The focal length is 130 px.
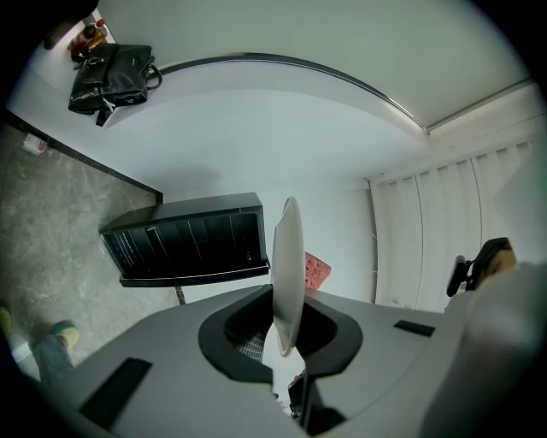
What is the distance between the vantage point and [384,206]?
1.56 metres

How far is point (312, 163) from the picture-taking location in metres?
1.06

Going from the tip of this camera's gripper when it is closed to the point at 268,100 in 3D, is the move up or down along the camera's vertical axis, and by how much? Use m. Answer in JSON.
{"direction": "up", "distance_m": 0.521}

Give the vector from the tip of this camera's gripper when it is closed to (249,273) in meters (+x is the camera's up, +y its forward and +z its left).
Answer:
(-0.257, 0.580, 0.155)

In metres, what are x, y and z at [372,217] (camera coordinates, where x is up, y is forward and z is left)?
(0.014, 1.684, -1.449)

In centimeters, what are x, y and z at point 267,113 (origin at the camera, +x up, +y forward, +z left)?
(46.7, 47.9, 4.0)

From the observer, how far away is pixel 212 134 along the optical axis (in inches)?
21.53

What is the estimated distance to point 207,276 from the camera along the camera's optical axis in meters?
0.63

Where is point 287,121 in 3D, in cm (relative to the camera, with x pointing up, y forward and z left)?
(47.8, 54.9, -5.7)

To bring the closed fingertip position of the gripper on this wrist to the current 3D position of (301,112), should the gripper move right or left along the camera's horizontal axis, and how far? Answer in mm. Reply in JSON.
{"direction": "right", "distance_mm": 108}

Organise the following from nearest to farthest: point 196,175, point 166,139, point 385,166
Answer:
point 166,139, point 196,175, point 385,166

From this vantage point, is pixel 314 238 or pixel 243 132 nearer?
pixel 243 132

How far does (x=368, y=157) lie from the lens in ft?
3.19

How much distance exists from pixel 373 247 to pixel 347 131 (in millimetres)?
1754

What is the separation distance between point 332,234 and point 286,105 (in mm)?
1433

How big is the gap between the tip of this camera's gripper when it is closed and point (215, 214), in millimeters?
543

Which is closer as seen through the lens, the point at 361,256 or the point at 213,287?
the point at 213,287

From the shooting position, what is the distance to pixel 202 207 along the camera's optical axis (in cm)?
61.8

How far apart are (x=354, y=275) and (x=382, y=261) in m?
0.48

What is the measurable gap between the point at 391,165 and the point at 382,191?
542mm

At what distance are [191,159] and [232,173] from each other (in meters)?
0.37

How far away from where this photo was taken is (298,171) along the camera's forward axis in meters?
1.20

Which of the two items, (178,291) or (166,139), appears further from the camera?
(178,291)

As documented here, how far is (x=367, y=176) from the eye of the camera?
1542 mm

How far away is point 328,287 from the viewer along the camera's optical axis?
145.9 centimetres

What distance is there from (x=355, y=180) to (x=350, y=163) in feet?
2.17

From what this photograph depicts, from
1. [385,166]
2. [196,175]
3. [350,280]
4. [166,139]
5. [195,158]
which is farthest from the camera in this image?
[350,280]
